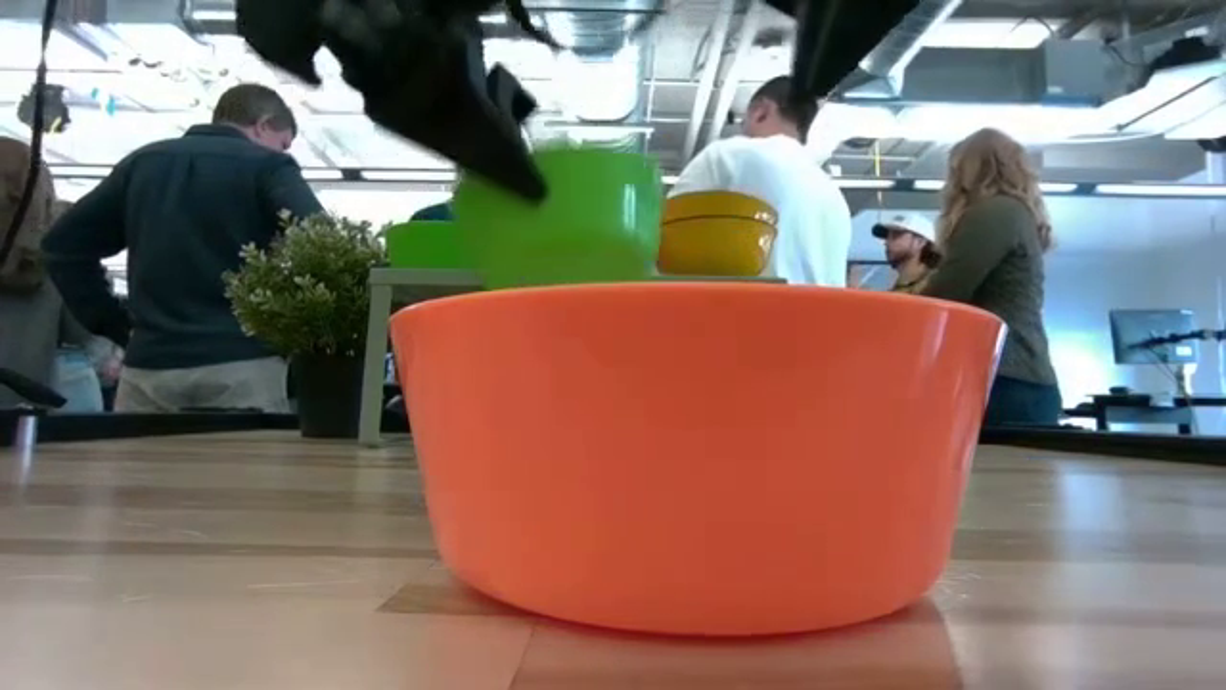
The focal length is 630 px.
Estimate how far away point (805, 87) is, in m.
0.34
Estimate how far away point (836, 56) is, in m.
0.31
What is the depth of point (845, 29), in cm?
30.8
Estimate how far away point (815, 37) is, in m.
0.34
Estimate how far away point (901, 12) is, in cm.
30.5
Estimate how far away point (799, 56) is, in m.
0.34
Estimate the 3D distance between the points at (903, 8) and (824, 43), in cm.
3.9
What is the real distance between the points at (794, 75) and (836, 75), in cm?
3.1
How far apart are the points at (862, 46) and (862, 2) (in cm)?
2.0
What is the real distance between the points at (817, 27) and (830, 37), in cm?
3.8
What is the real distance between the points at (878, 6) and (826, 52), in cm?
3.1
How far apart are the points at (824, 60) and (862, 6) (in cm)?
2.9
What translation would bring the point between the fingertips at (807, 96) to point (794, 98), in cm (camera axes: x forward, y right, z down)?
0.9, -0.5, -0.3
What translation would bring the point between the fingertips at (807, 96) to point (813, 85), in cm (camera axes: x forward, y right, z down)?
-1.5, -0.2, 0.0
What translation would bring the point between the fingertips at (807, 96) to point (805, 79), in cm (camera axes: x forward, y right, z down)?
0.8, 0.1, -1.3
